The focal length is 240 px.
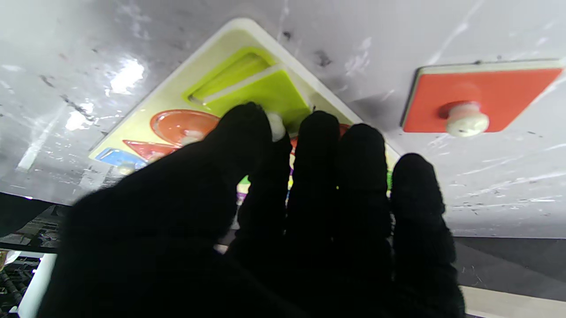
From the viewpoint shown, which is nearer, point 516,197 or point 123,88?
point 123,88

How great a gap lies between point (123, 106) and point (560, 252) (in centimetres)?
53.1

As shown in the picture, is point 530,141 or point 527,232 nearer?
point 530,141

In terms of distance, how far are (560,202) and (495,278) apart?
0.786ft

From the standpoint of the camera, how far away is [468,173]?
16.3 centimetres

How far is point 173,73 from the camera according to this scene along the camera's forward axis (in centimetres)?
10.1

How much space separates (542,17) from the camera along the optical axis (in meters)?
0.06

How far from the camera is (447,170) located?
16.3 cm

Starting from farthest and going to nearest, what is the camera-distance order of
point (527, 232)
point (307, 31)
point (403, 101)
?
1. point (527, 232)
2. point (403, 101)
3. point (307, 31)

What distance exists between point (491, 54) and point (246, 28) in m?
0.08

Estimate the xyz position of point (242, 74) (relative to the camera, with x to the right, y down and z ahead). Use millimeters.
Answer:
(-16, -31, 93)

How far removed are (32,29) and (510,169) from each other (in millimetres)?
254

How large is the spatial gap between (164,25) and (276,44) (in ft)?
0.13

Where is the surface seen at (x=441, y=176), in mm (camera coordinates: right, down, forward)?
(112, 15, 172)

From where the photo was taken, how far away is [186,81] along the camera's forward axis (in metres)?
0.10

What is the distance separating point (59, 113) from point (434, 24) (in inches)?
8.09

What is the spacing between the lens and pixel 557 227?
0.906ft

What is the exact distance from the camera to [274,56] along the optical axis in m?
0.08

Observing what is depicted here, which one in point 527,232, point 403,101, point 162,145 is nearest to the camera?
point 403,101

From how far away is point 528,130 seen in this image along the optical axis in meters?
0.11

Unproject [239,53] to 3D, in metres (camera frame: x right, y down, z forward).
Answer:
(-0.016, -0.036, 0.084)

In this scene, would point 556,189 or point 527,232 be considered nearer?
point 556,189

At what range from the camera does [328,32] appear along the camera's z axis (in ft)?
0.25
